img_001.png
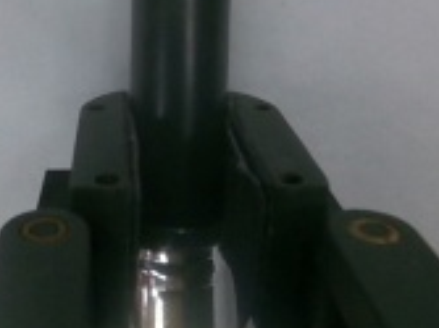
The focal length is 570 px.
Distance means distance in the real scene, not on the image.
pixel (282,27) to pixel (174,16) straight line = 1.4 in
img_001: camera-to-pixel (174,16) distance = 3.0 in
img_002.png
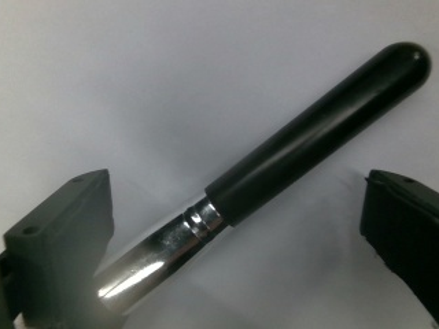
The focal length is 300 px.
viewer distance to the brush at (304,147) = 3.7 in
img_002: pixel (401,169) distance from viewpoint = 4.1 in
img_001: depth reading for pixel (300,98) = 4.4 in
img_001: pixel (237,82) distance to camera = 4.3 in
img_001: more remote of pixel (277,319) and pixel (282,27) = Pixel (282,27)
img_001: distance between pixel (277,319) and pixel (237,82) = 1.8 in
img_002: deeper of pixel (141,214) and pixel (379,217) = Pixel (141,214)
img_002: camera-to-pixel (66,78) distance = 4.6 in
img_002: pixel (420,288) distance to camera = 2.8 in
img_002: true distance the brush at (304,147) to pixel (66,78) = 3.7 in
